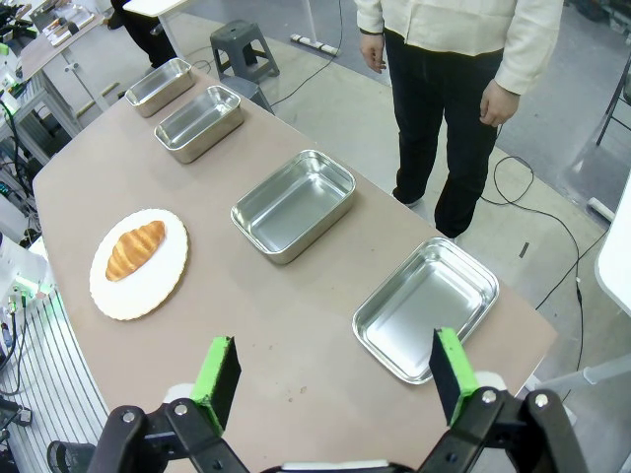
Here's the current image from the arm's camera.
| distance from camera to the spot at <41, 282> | 0.795m |
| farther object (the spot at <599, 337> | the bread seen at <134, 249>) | the spot at <599, 337> |
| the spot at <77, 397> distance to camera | 0.641m |
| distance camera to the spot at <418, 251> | 0.475m |
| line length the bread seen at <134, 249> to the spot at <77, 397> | 0.422m |
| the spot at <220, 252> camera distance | 0.587m |
